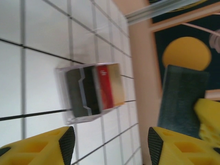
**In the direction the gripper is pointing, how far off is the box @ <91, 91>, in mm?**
Approx. 144 mm.

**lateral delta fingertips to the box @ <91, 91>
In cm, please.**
Looks like 3.5 cm to the left.

